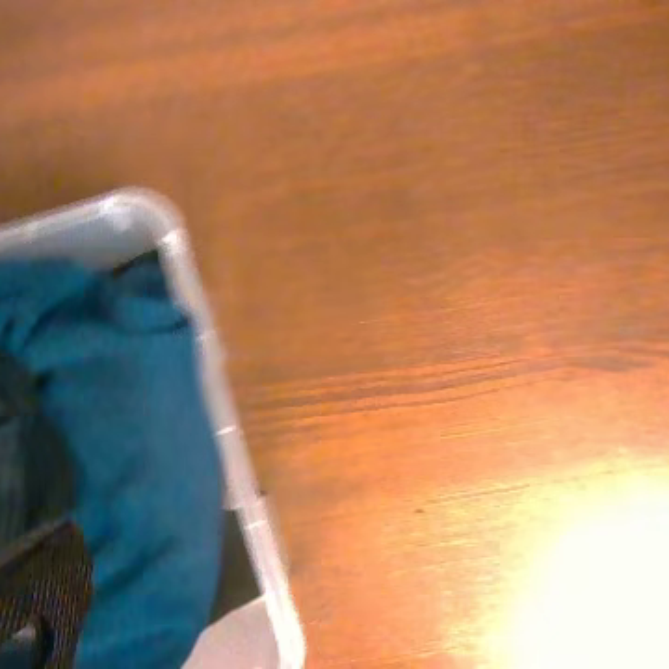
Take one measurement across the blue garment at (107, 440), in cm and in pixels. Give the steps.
Physical size ≈ 22.5 cm
Endpoints: (25, 263), (197, 634)
Size in the image = sqrt((197 - 25)^2 + (634 - 263)^2) = 409 px
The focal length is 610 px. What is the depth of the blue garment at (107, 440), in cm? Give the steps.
Distance = focal length * physical size / size in the image = 610 * 22.5 / 409 = 33.6 cm
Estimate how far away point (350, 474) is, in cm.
44.5
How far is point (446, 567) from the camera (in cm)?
43.9
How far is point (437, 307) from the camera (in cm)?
46.2
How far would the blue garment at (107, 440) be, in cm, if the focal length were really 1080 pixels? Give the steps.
Distance = focal length * physical size / size in the image = 1080 * 22.5 / 409 = 59.4 cm
